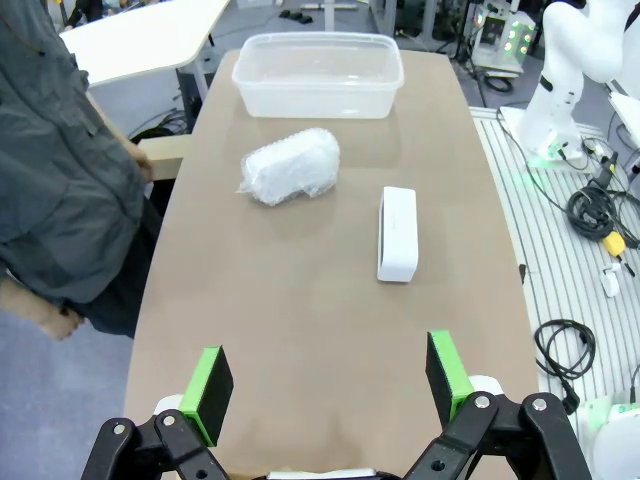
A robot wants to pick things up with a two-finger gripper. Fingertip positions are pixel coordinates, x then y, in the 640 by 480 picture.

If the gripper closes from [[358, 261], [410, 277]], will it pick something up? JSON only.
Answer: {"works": false, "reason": "finger_hits_object"}

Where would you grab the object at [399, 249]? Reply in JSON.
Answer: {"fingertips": [[372, 233], [420, 241]]}

